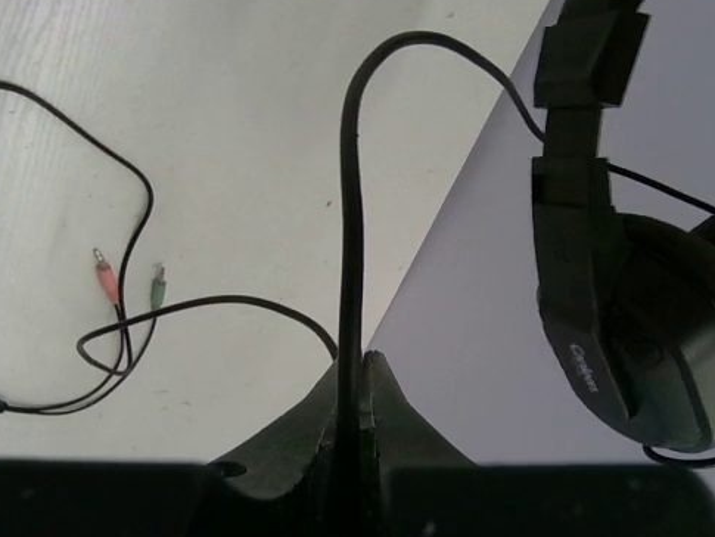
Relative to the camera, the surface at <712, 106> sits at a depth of 57.3 centimeters.
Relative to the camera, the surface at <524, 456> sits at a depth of 67.7 centimeters.
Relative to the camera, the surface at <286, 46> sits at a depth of 42.3 centimeters.
